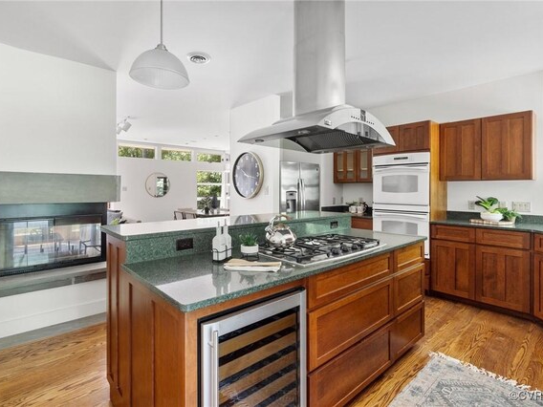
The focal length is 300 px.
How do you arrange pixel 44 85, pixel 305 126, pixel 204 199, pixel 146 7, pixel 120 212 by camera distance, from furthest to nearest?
pixel 204 199
pixel 120 212
pixel 44 85
pixel 146 7
pixel 305 126

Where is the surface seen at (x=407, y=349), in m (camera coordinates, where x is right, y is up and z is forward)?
(1.07, -1.15, 2.42)

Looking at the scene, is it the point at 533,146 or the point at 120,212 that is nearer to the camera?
the point at 533,146

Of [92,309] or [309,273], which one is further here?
[92,309]

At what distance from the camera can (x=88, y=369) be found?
2.24 meters

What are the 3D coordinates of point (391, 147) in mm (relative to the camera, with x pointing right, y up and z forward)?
(1608, 752, 4115)

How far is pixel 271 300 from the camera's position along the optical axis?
139 centimetres

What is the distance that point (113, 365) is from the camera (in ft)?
6.00

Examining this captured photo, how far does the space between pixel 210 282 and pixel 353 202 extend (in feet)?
14.2

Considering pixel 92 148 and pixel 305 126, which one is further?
pixel 92 148

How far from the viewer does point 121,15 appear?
2.36m

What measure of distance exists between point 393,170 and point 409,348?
2.37m

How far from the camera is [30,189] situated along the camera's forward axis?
294 centimetres

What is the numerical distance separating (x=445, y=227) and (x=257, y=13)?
3.15 meters

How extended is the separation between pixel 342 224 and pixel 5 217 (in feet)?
10.9

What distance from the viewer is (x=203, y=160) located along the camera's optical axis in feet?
34.4

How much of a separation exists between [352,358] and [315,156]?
3823 mm

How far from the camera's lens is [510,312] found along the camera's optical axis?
10.9 feet

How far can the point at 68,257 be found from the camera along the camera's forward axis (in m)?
3.33

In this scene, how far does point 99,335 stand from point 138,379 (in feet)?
5.35

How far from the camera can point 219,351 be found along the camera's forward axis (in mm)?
1213

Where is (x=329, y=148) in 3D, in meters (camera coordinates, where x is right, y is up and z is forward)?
(0.48, 0.46, 2.56)

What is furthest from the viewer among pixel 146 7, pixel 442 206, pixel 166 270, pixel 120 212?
pixel 120 212
